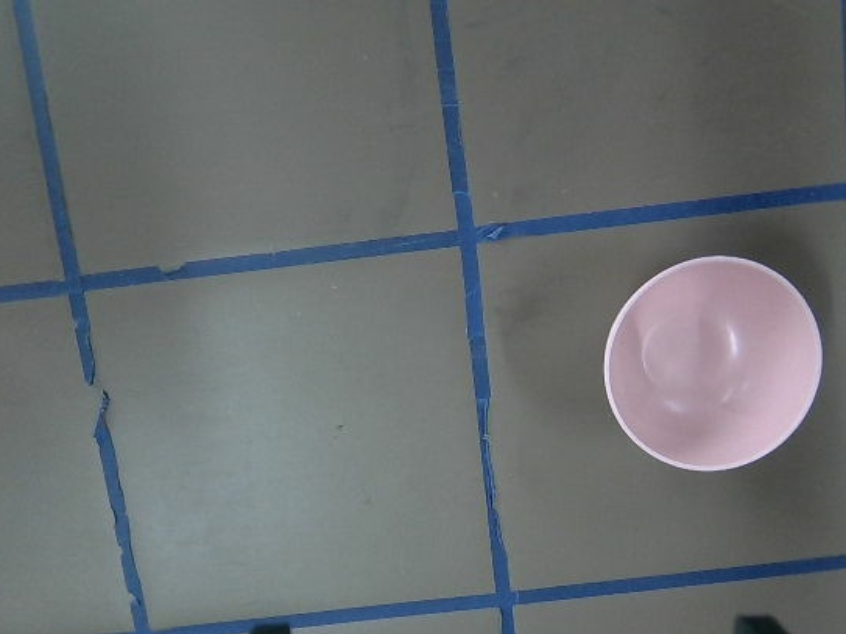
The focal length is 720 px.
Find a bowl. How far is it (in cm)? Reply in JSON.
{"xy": [712, 354], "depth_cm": 44.5}
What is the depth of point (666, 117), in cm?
42.5
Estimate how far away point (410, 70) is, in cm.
42.1
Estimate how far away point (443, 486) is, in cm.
46.4
